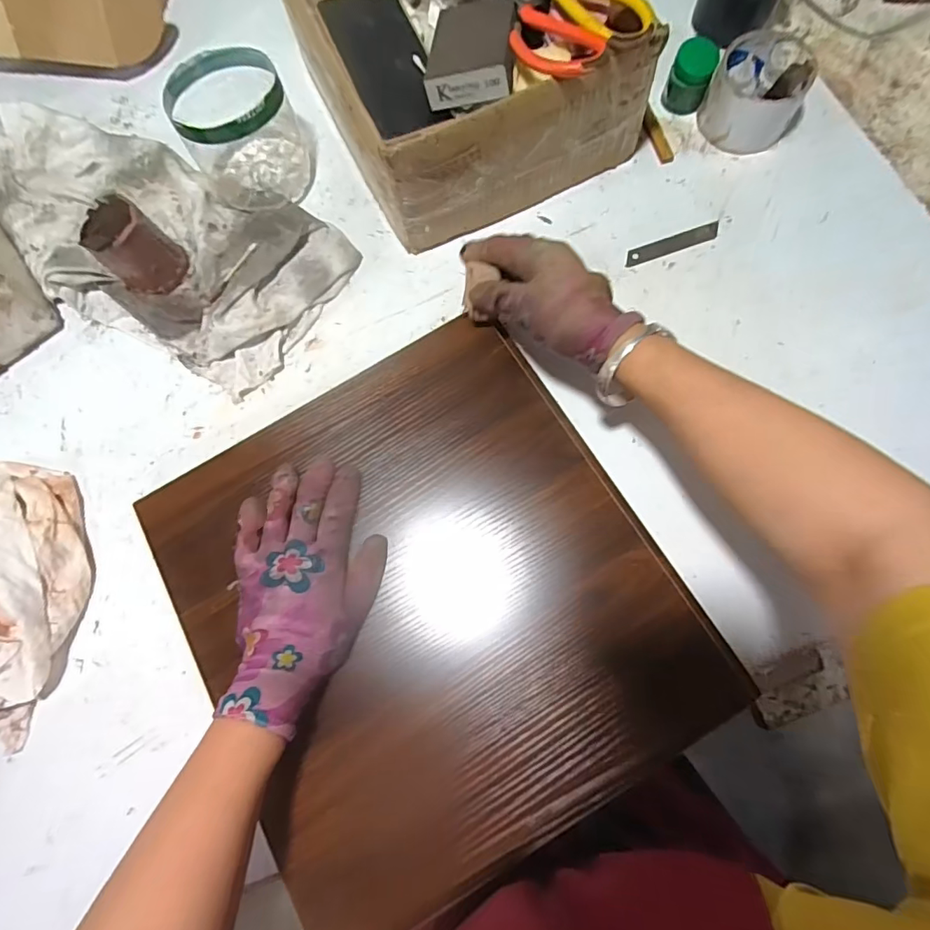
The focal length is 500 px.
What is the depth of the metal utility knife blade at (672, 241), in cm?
48.4
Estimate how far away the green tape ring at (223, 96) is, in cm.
44.6
